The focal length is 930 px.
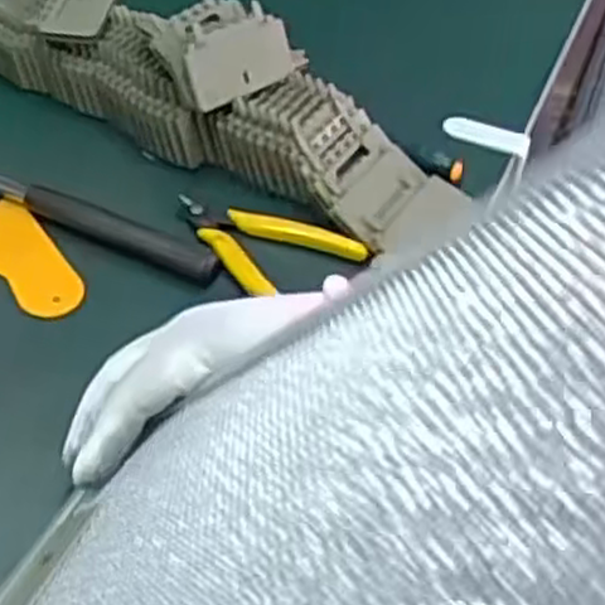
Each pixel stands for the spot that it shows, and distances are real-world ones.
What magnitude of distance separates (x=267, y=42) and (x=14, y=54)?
0.197 m

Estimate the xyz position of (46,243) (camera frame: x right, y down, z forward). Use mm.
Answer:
(-157, -35, 558)

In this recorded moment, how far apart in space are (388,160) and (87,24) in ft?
0.836

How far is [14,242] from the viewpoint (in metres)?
0.553

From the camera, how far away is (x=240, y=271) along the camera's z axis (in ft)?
1.828

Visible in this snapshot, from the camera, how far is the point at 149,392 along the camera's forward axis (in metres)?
0.408

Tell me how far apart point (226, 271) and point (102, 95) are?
0.584 ft

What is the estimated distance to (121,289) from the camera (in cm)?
53.8

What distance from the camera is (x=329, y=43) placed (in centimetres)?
139.6

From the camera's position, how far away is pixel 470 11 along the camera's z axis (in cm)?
141.3

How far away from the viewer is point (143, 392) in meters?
0.408

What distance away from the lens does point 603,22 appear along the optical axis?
1069 mm

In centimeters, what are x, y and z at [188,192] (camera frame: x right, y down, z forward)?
(-7.5, -7.3, 60.5)

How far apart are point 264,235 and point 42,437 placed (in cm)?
18.8

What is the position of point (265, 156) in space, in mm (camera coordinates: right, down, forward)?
(-24, -95, 598)

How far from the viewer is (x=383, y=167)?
0.612m
